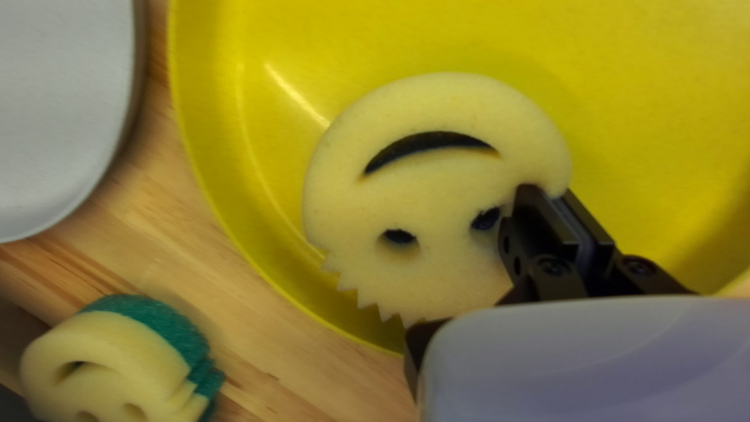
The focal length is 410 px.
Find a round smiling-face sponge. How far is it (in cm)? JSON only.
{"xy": [431, 148], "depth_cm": 14.8}
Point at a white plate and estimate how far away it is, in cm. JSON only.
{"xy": [71, 40], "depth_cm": 19.6}
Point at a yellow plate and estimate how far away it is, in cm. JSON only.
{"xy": [631, 66], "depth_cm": 15.9}
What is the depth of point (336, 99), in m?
0.18
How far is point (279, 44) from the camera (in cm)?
17.9
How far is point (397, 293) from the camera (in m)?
0.17
